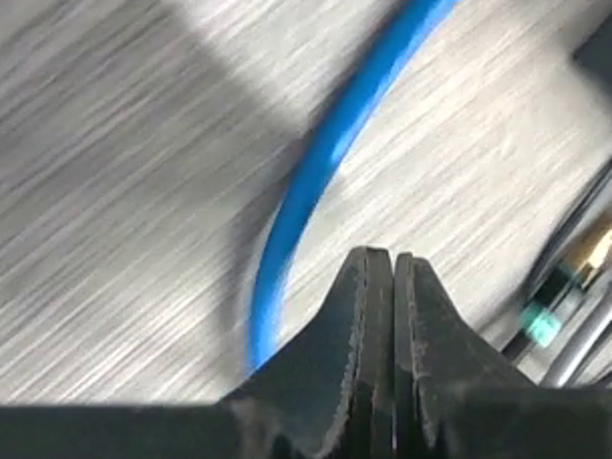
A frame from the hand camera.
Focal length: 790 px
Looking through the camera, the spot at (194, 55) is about 119mm away.
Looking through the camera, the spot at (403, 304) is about 112mm away.
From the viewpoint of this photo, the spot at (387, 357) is 93mm away.
